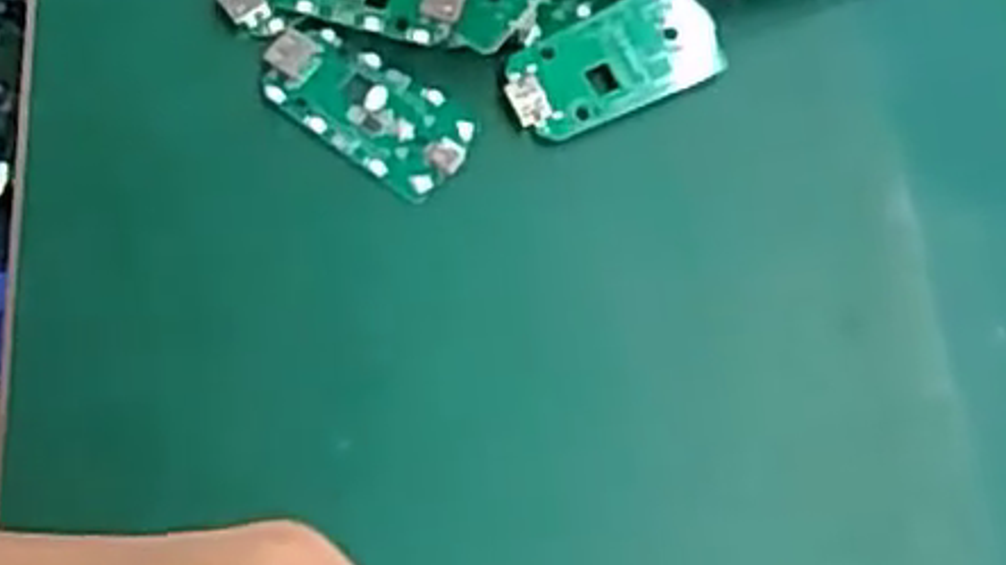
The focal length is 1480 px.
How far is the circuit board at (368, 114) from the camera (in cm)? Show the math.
Endpoints: (268, 41), (459, 171)
Actual size ≈ 6.7 cm
Size in the image = √((459 − 268)² + (171 − 41)²) = 231 px
Distance from the camera = focal length × actual size / size in the image = 1480 × 6.7 / 231 = 42.9 cm
